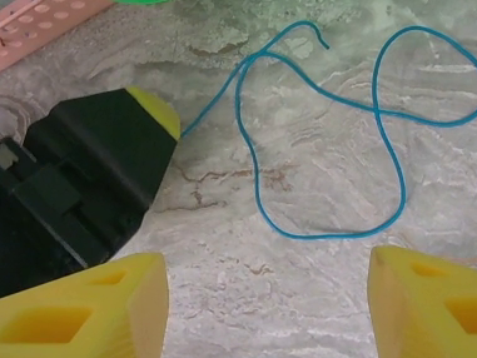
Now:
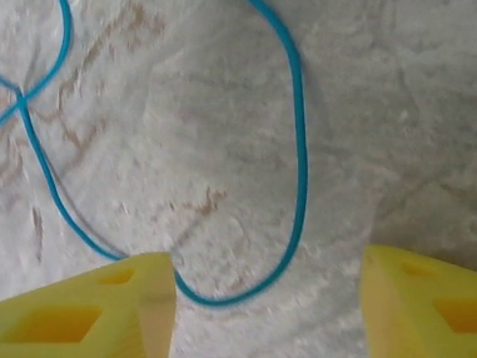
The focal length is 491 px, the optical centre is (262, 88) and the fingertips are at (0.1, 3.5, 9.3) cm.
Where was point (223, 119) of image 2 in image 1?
[293, 242]
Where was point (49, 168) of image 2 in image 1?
[167, 200]
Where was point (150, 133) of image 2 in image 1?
[250, 225]
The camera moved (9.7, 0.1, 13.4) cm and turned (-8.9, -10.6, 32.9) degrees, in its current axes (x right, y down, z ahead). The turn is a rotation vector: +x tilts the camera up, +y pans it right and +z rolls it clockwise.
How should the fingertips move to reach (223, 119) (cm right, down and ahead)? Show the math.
Same point in image 1: (293, 242)
Lens distortion: small
Corrected for the turn = (293, 242) rotated by (8.9, 10.6, -32.9) degrees = (439, 103)
Disparity in x = 439 - 223 = 216 px
Pixels from centre = 439 - 262 = 177 px
Depth = (focal length * move right - pixels from centre * move ahead) / disparity = (491 * 9.7 - 177 * 13.4) / 216 = (4762.7 - 2371.8) / 216 = 2390.9 / 216 = 11.1 cm
Right of the camera = (x - centre x) * depth / focal length = (223 - 262) * 11.1 / 491 = -0.9 cm
Down from the camera = (y - centre y) * depth / focal length = (119 - 88) * 11.1 / 491 = 0.7 cm
Offset = (right, down, depth) - fingertips = (-0.9, 0.7, 11.1) - (0.1, 3.5, 9.3) = (-1.0, -2.8, 1.8) cm
Between the fingers? no
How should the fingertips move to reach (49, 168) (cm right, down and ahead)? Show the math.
Same point in image 1: (167, 200)
Lens distortion: small
Corrected for the turn = (167, 200) rotated by (8.9, 10.6, -32.9) degrees = (308, 132)
Disparity in x = 308 - 49 = 259 px
Pixels from centre = 308 - 262 = 46 px
Depth = (focal length * move right - pixels from centre * move ahead) / disparity = (491 * 9.7 - 46 * 13.4) / 259 = (4762.7 - 616.4) / 259 = 4146.3 / 259 = 16.0 cm
Right of the camera = (x - centre x) * depth / focal length = (49 - 262) * 16.0 / 491 = -6.9 cm
Down from the camera = (y - centre y) * depth / focal length = (168 - 88) * 16.0 / 491 = 2.6 cm
Offset = (right, down, depth) - fingertips = (-6.9, 2.6, 16.0) - (0.1, 3.5, 9.3) = (-7.0, -0.9, 6.7) cm
Between the fingers? no
